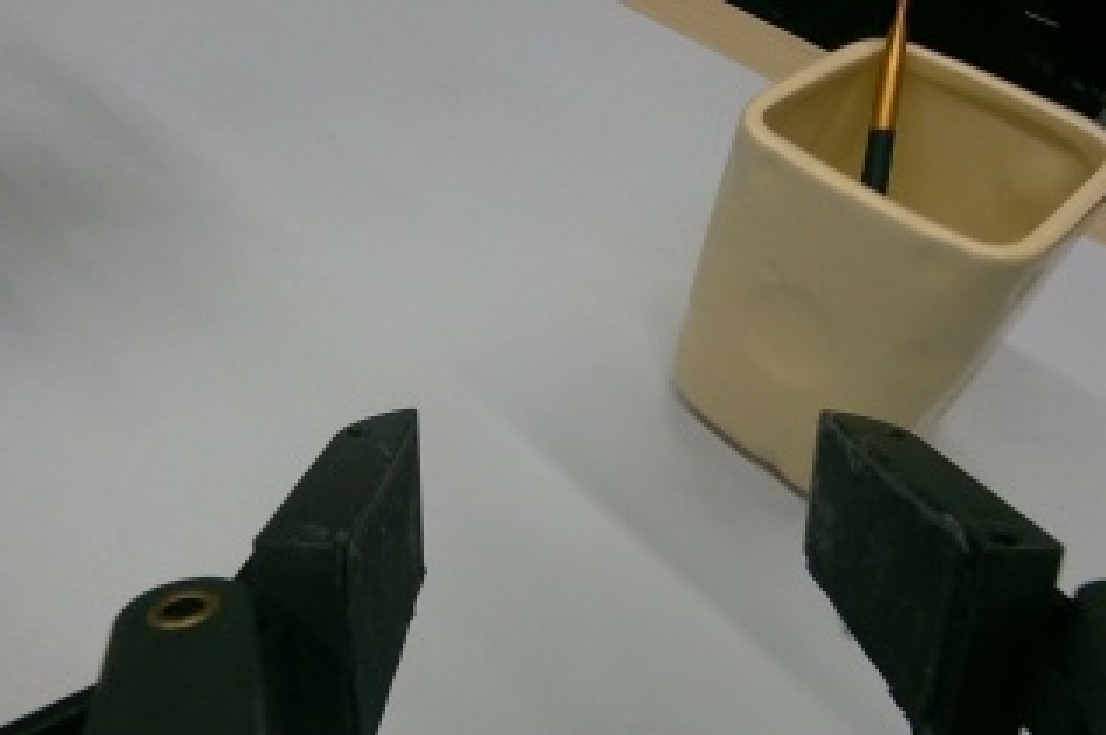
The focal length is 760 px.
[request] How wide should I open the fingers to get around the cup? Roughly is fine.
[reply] About 83 millimetres.
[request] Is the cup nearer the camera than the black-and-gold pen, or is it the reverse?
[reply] That would be the cup.
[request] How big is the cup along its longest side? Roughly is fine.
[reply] I'd put the cup at 131 millimetres.
